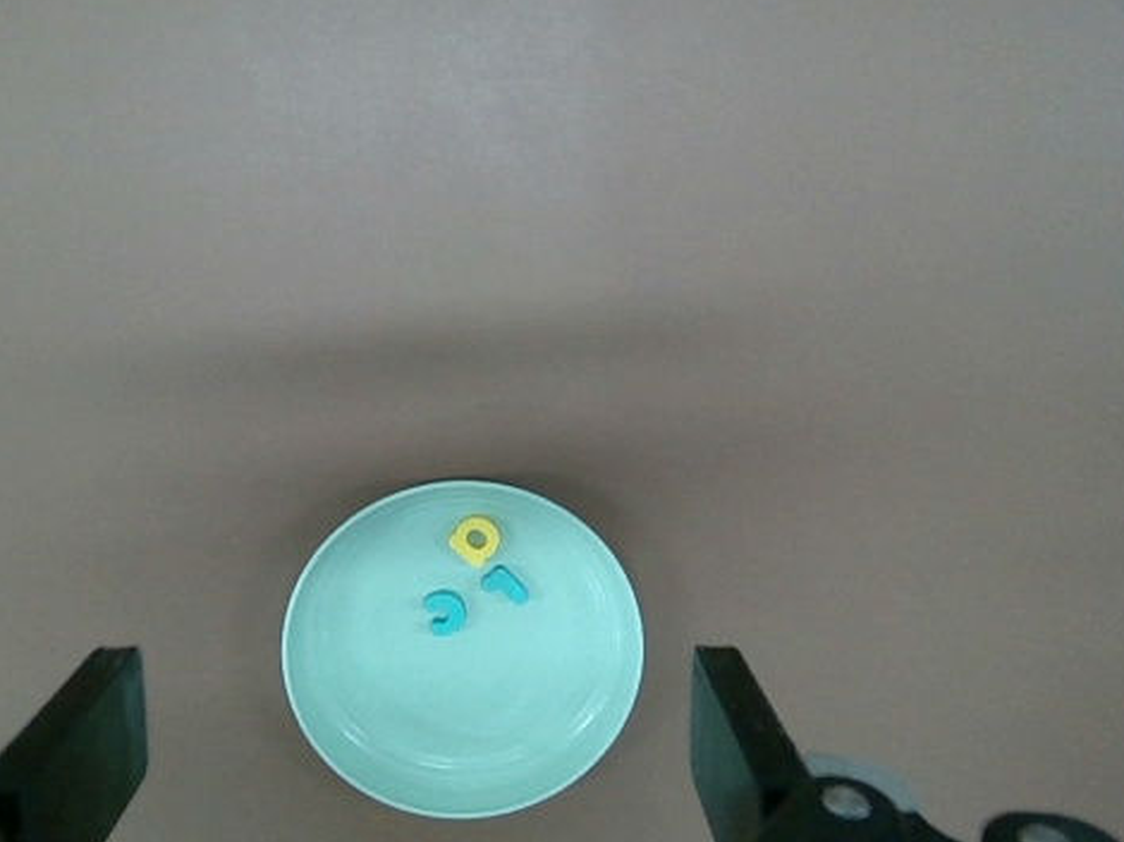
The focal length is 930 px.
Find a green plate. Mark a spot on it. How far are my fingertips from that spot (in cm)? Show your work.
Where the fingertips would meet: pixel (420, 667), depth ≈ 16.4 cm
Green plate: pixel (462, 723), depth ≈ 53.3 cm
Forward = object depth - fingertip depth = 53.3 - 16.4 = 36.9 cm
Right of the fingertips ≈ 0.1 cm
Down from the fingertips ≈ 17.2 cm
Distance = √(forward² + right² + down²) = √(36.9² + 0.1² + 17.2²) = 40.7 cm
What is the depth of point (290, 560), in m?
0.523
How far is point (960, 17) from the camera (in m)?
0.490
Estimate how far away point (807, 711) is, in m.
0.543
